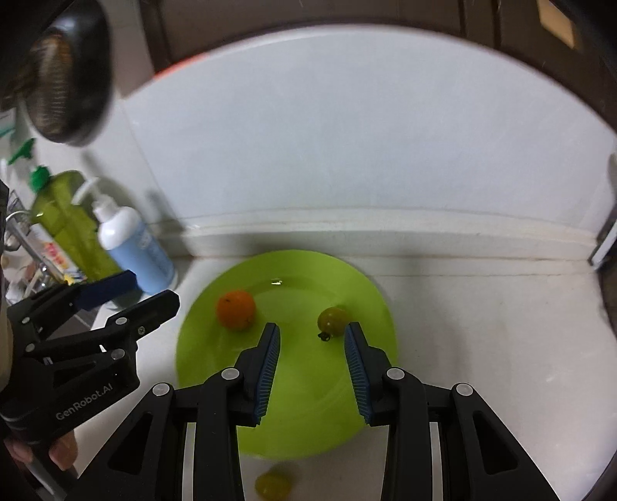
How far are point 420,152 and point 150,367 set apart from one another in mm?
377

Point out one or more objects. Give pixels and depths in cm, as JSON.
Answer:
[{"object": "green plate", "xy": [347, 424], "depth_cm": 15.7}, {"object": "soap bottle", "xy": [131, 247], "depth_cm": 21.3}]

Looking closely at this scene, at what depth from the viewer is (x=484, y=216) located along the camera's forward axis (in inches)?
8.94

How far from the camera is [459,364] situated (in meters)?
0.18

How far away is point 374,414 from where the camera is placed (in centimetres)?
6.2

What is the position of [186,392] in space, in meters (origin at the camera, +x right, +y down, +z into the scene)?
(-0.044, 0.045, 0.067)

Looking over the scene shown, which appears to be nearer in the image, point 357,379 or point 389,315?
point 357,379

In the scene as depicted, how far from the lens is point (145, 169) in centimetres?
22.6

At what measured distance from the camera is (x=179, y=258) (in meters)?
0.33

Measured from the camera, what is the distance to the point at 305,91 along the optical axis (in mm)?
160

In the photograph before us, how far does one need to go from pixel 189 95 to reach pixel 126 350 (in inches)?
8.56

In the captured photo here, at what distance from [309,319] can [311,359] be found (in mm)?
43

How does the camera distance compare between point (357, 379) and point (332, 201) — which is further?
point (332, 201)

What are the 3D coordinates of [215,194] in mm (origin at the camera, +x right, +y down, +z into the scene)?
(-113, -83, 256)

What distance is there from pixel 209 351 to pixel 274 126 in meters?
0.23

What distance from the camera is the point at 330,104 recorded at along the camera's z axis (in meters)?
0.17

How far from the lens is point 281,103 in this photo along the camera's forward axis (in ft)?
0.56

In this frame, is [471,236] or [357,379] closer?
[357,379]
